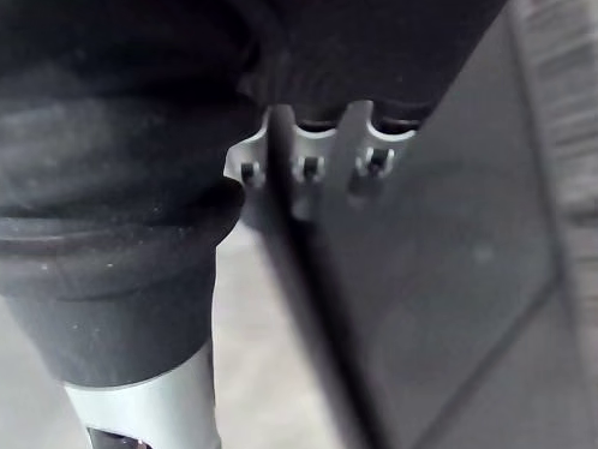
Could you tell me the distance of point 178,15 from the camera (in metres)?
0.043

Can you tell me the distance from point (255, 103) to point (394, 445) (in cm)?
20.0

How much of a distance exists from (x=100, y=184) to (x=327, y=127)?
9.4cm

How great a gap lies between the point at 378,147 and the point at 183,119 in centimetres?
11.1

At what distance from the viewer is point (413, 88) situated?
9.3 centimetres

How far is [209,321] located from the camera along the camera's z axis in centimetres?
7.2

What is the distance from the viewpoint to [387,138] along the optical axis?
14.1cm

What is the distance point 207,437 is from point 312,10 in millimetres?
83

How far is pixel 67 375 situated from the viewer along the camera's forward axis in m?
0.060

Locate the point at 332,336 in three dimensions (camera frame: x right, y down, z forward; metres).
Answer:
(0.016, 0.053, 0.167)

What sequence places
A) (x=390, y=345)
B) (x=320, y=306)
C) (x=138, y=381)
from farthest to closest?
1. (x=390, y=345)
2. (x=320, y=306)
3. (x=138, y=381)

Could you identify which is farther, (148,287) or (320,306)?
(320,306)

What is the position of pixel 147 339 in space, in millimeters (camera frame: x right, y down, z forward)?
(-26, 20, 60)

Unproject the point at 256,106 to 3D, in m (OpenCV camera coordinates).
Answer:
(-0.008, -0.021, 0.069)

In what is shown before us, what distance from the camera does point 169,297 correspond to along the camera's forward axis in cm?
5.9

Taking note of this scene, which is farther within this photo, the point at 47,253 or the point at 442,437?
the point at 442,437

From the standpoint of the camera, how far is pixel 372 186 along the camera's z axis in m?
0.179

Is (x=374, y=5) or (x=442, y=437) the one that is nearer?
(x=374, y=5)

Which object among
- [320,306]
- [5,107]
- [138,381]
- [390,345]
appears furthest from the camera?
[390,345]

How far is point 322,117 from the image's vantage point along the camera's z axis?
118 millimetres

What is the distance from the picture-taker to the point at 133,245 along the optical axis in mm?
51
